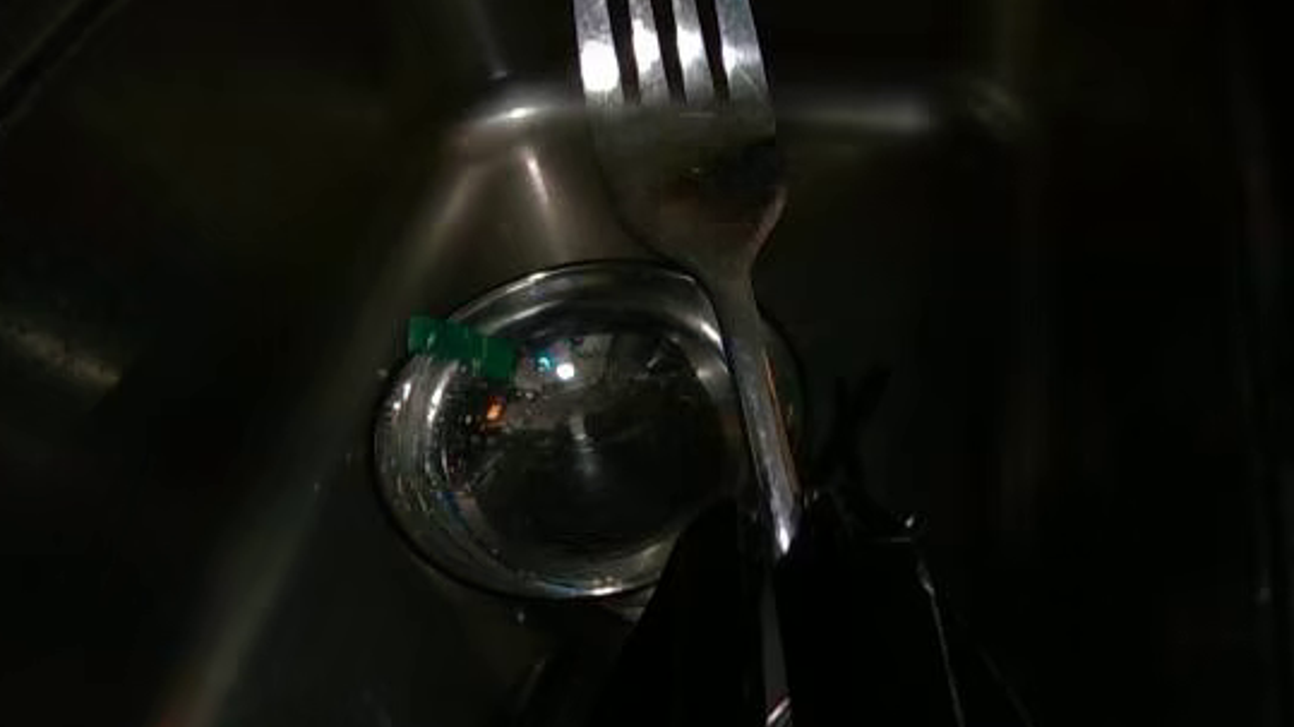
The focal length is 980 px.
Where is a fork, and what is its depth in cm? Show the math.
Position in the image: (690, 145)
Opposite edges: (621, 209), (781, 177)
Size in pixels = sqrt((781 - 621)**2 + (209 - 177)**2) = 163 px
Actual size ~ 2.1 cm
Distance = focal length * actual size / size in pixels = 980 * 2.1 / 163 = 12.6 cm
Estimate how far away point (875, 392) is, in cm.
38.0
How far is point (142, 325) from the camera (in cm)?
34.4
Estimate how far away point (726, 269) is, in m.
0.123
